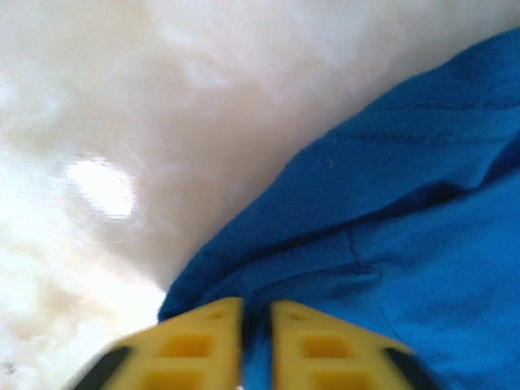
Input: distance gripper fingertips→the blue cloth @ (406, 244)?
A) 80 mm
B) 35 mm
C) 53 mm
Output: C)
